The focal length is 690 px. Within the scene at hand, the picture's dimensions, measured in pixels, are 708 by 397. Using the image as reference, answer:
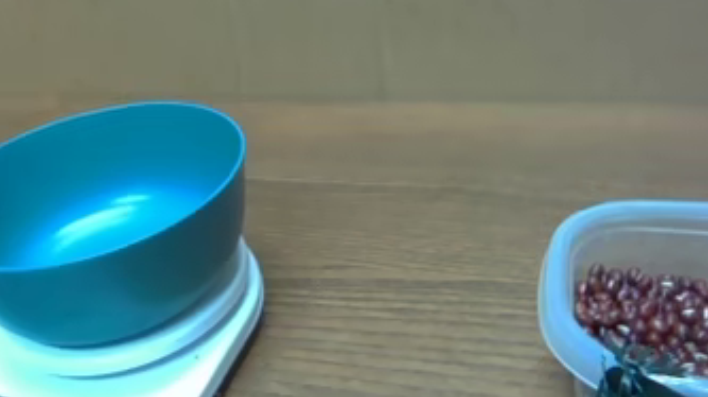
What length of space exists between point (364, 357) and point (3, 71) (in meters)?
0.613

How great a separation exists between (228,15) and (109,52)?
0.501 ft

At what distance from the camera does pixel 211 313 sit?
0.339 m

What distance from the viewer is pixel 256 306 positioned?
37.5cm

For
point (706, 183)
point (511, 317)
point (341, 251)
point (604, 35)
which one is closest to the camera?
point (511, 317)

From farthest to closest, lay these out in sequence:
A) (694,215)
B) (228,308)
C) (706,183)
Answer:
(706,183), (228,308), (694,215)

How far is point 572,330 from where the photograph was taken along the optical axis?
265 mm

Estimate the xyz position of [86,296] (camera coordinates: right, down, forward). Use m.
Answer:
(-0.115, 0.042, 0.286)

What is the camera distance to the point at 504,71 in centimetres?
60.5

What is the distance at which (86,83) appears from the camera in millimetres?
730

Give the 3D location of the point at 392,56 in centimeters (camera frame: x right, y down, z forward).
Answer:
(3.3, -12.9, 62.5)

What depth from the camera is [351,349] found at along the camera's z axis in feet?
1.208

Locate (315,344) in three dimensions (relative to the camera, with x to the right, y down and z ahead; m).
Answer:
(-0.022, 0.077, 0.371)

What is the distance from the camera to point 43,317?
11.54 inches

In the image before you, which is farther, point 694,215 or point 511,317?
point 511,317

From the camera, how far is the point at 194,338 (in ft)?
1.091

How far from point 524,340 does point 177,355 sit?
0.173 meters

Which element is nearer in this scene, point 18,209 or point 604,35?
point 18,209

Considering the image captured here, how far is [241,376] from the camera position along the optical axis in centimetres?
35.4

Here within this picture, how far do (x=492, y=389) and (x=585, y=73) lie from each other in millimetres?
339

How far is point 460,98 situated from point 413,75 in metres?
0.046

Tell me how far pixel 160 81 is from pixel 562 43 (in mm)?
391

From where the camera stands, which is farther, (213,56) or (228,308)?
(213,56)
